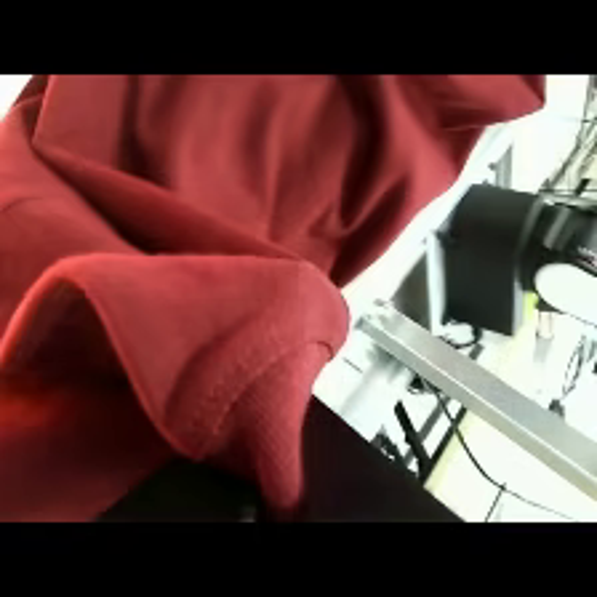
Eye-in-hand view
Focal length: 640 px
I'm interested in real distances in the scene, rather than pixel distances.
<question>Determine the distance from point (577, 241) to point (395, 382).</question>
<answer>about 20.4 centimeters</answer>
<question>What's the depth to point (422, 358)?</question>
<answer>about 46.1 centimeters</answer>
<question>Which is closer: point (454, 387), point (529, 201)?</question>
<answer>point (454, 387)</answer>
<question>In this picture, how far from the camera is point (417, 454)?</question>
<answer>about 73.5 centimeters</answer>
<question>For point (443, 449) and point (395, 382), how much farther from the camera is the first?</question>
<answer>about 15.7 centimeters</answer>
<question>Depth reading at point (577, 241)?</question>
<answer>about 54.5 centimeters</answer>
